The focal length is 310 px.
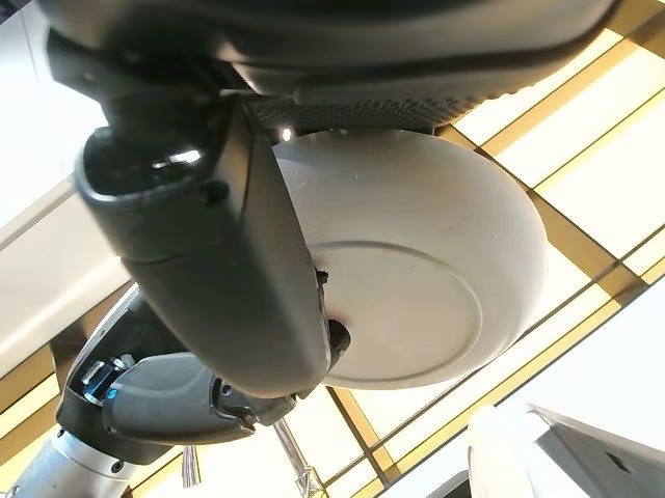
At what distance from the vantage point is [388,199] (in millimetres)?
105

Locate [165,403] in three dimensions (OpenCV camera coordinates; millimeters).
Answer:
(-77, 67, 147)

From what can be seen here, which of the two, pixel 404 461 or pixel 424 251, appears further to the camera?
pixel 404 461

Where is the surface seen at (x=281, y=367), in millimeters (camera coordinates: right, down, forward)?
(-12, 26, 74)

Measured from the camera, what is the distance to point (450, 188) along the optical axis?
0.105 meters

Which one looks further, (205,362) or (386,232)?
(386,232)

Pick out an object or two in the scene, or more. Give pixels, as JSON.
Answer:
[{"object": "plate", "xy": [426, 280]}]

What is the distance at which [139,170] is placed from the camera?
47 millimetres

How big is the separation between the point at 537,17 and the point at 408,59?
0.058 feet

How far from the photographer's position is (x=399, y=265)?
0.355 feet

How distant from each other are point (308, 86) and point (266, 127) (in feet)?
0.112

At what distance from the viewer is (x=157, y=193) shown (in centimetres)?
4.6

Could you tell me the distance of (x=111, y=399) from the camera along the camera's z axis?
0.512 ft

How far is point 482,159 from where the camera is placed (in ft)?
0.366

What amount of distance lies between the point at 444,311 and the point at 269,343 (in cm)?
7.2

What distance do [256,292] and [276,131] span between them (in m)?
0.051

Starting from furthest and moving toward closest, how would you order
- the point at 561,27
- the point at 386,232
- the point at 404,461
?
1. the point at 404,461
2. the point at 386,232
3. the point at 561,27

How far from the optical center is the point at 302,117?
8.0 cm
